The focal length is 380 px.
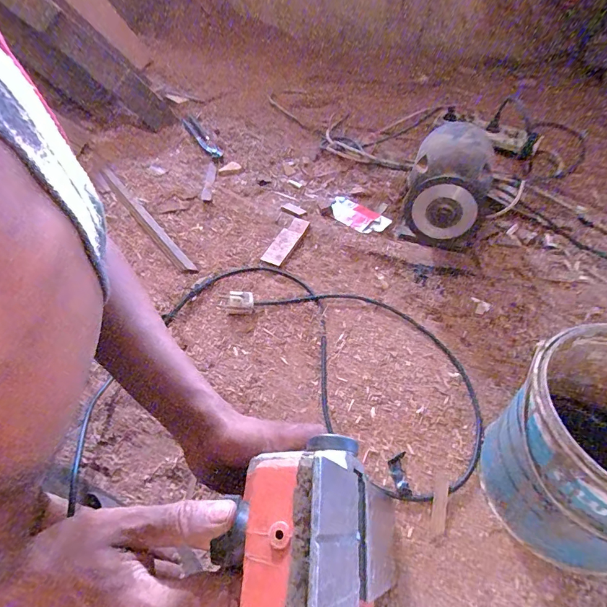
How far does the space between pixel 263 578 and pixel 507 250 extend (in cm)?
73.4

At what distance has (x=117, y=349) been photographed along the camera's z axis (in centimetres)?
33.0

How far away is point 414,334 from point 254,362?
0.260 meters

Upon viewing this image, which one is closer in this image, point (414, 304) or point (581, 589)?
point (581, 589)

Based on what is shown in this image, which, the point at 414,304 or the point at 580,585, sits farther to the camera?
the point at 414,304

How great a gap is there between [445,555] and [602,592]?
0.501 ft

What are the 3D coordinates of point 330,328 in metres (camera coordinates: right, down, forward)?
(0.043, 0.040, 0.619)

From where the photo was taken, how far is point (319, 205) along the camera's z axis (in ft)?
2.758

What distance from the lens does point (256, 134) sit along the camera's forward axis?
3.421 feet

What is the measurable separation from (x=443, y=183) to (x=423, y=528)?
46.9cm

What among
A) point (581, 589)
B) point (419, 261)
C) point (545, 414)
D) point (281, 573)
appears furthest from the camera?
point (419, 261)

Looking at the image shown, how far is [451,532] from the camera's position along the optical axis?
16.68 inches

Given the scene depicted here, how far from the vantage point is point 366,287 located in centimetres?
68.4

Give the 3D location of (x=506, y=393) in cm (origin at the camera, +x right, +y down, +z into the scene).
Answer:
(28.6, 12.7, 54.3)

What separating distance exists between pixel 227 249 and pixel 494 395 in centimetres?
52.1

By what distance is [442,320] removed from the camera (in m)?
0.640

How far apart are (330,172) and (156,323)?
69.0cm

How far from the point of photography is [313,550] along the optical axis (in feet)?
0.580

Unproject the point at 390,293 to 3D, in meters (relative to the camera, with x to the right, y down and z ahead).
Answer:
(0.152, -0.018, 0.674)

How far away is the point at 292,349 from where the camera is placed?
591 mm

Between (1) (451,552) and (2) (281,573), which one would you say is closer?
(2) (281,573)

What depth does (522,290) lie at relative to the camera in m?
0.676

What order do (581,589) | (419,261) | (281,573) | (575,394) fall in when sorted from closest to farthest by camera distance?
(281,573), (581,589), (575,394), (419,261)
